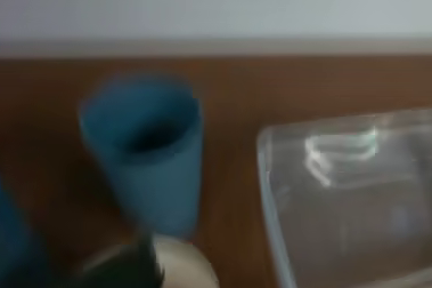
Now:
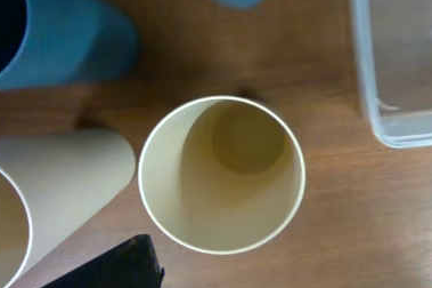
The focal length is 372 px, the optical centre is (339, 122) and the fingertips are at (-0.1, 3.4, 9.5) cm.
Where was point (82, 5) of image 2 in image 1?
[19, 231]
